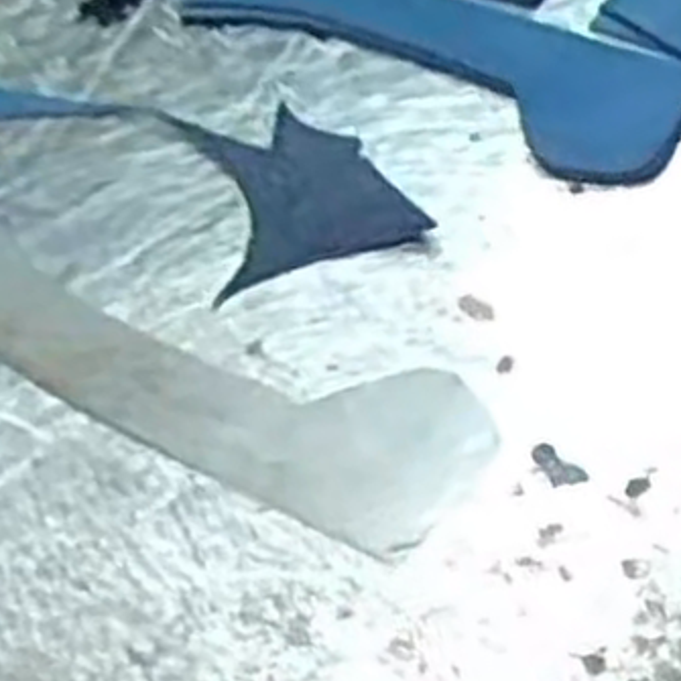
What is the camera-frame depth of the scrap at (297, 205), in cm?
54.9
